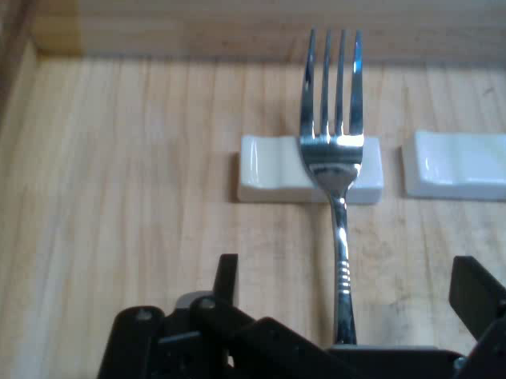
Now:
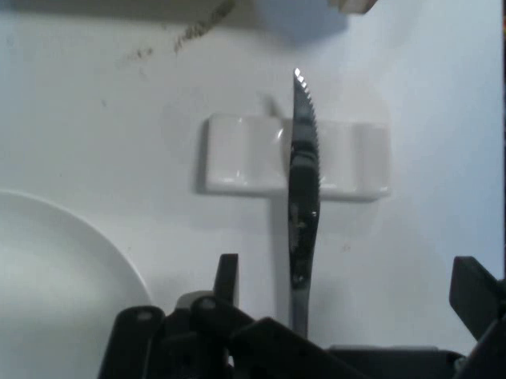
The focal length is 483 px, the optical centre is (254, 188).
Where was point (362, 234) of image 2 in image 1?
out of view
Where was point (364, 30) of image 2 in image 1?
out of view
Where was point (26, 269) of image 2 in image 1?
out of view
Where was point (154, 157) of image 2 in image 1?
out of view
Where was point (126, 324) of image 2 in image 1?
on the gripper
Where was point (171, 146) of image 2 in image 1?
out of view
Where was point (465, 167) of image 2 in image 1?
out of view
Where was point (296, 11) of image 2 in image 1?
out of view
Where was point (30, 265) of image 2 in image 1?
out of view
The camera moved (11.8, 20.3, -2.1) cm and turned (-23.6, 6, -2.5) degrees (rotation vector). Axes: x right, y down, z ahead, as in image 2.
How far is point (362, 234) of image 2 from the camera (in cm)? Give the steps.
Same point in image 1: out of view, so can't triangulate
Estimated depth ≈ 27.3 cm
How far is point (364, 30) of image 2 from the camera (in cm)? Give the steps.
Same point in image 1: out of view, so can't triangulate
Estimated depth ≈ 28.8 cm
